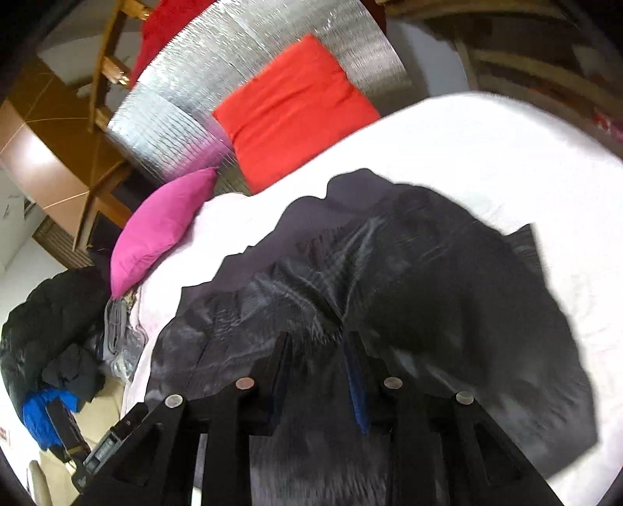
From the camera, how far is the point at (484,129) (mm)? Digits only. 237
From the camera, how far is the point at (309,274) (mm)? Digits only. 191
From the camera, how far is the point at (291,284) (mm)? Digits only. 193
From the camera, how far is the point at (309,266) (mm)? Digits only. 195
